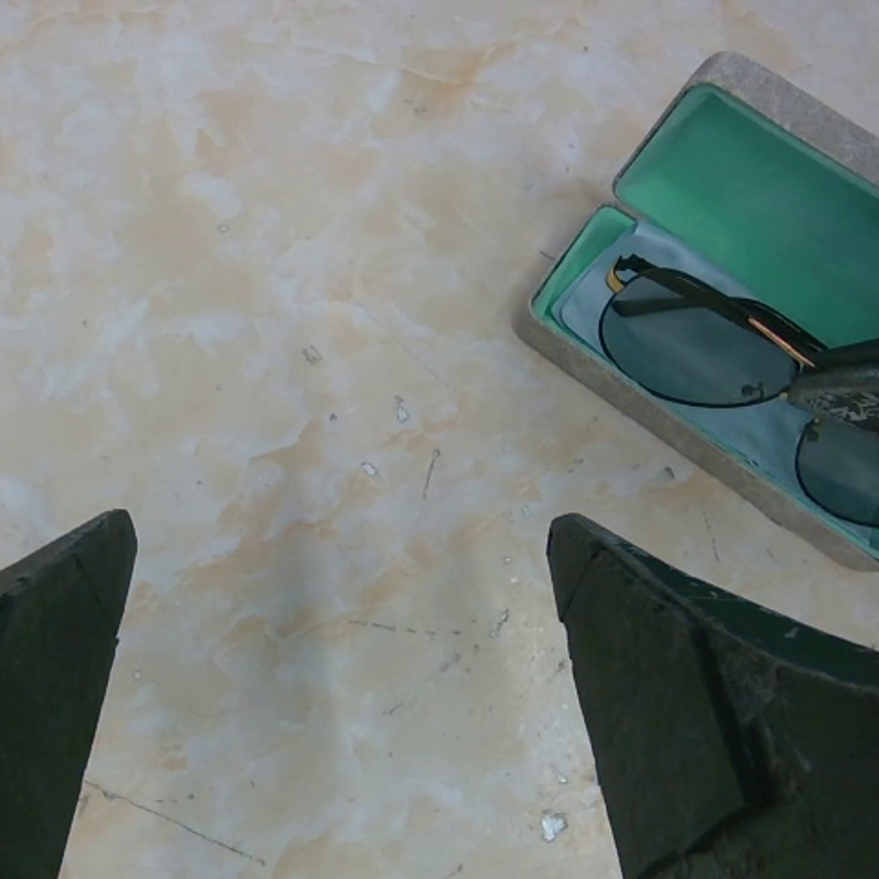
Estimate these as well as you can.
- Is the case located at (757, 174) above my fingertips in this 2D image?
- yes
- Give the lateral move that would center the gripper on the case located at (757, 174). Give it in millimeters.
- right: 134mm
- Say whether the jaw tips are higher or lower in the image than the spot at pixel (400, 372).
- lower
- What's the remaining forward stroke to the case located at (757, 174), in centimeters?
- 13.3cm
